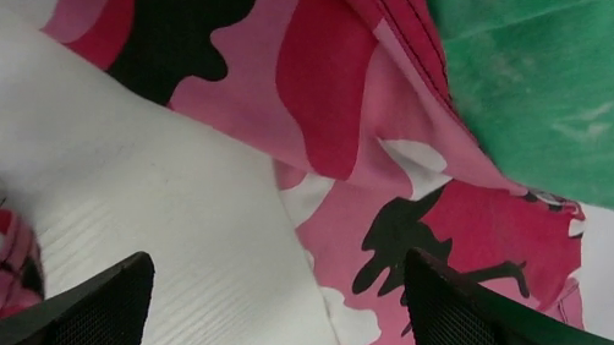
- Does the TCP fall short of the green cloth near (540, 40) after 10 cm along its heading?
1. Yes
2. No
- 2
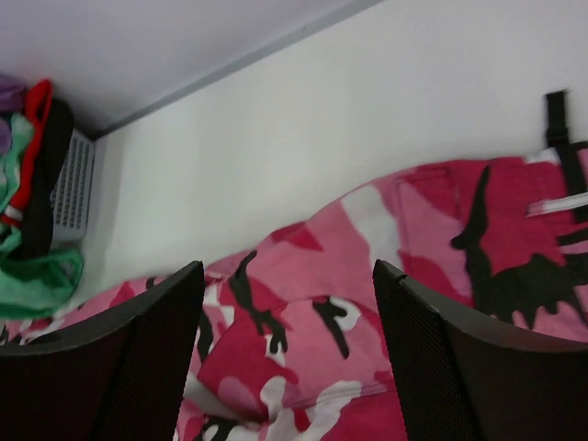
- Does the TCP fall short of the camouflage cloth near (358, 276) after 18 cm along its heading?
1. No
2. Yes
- 1
